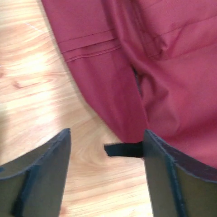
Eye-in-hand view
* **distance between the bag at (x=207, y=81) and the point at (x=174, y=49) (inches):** 2.2
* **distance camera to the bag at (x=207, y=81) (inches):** 8.0
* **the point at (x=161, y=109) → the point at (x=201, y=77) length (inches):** 2.4
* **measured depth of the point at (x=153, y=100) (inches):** 7.3
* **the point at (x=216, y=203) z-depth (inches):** 2.0
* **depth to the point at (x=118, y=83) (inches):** 7.6
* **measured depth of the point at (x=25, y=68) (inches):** 8.0
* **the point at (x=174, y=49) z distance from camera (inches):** 7.0
